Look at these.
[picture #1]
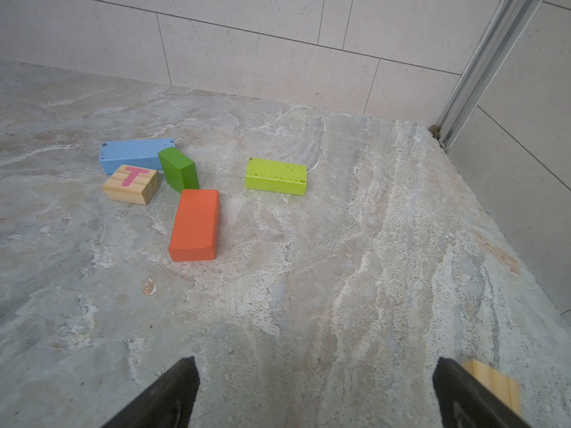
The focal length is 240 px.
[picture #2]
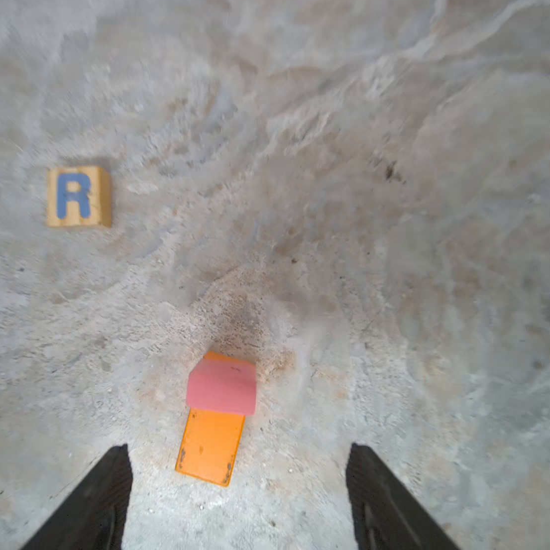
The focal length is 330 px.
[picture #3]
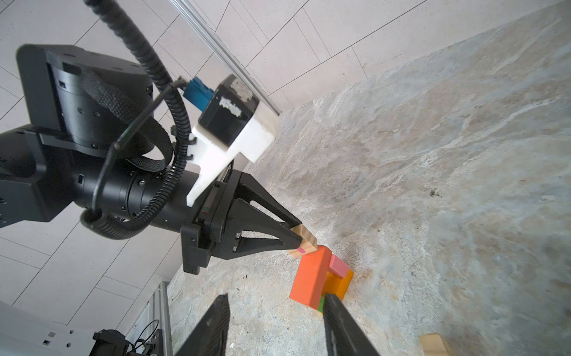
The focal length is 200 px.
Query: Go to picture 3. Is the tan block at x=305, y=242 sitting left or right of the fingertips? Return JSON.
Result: {"answer": "right"}
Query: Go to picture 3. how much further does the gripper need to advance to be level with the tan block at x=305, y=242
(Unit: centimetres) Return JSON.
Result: {"answer_cm": 9.7}
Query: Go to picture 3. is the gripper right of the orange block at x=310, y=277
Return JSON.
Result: {"answer": false}
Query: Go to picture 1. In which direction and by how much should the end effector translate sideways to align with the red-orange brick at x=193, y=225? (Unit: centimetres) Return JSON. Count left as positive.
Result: {"left_cm": 9.1}
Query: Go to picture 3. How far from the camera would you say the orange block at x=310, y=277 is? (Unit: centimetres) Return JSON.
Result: {"answer_cm": 21.0}
